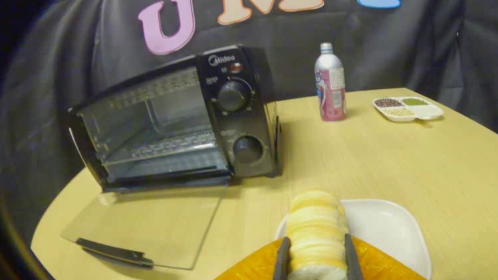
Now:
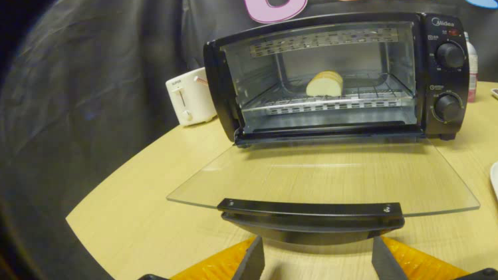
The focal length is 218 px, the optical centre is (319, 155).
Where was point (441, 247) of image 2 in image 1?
out of view
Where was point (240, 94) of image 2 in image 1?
[100, 150]
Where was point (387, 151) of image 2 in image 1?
[204, 195]
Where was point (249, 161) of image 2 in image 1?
[114, 205]
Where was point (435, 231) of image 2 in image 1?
[206, 278]
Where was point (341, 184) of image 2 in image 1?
[159, 229]
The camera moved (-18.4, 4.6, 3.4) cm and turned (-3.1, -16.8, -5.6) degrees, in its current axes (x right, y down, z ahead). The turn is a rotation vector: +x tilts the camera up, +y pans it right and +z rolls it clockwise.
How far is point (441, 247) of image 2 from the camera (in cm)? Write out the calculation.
Match in image 1: out of view, so can't triangulate
Depth by eye ~ 15.5 cm
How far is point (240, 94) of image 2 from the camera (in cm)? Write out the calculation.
Match in image 1: (100, 150)
Lens distortion: too large to triangulate
Depth by eye ~ 30.2 cm
